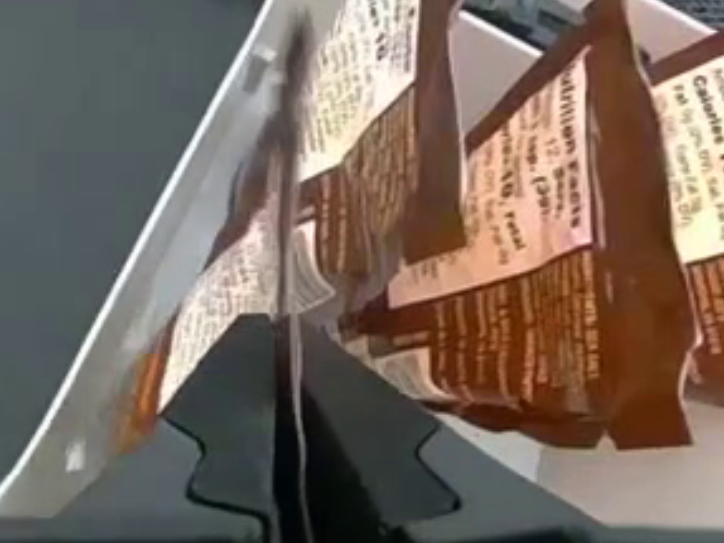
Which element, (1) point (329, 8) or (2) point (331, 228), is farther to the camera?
(1) point (329, 8)

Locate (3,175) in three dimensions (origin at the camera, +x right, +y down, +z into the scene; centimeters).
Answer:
(-10.1, -2.7, 21.8)

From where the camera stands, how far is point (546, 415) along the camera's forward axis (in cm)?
15.9

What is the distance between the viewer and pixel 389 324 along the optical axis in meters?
0.20

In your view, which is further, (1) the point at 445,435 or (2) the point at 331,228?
(2) the point at 331,228

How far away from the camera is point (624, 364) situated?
0.14m

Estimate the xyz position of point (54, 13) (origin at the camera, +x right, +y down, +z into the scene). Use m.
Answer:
(-0.095, -0.080, 0.237)

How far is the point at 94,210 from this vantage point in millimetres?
225

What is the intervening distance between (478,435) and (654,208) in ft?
0.39

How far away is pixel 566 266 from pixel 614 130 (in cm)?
2.6

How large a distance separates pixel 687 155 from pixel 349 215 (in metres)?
0.08

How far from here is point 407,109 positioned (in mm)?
143

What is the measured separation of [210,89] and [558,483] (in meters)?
0.15

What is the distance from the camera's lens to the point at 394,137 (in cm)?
14.7

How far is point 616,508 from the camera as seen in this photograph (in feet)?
0.71

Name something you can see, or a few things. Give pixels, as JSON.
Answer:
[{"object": "brown packet", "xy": [258, 228]}]

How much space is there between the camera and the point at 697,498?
0.653ft

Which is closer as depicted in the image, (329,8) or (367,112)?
(367,112)
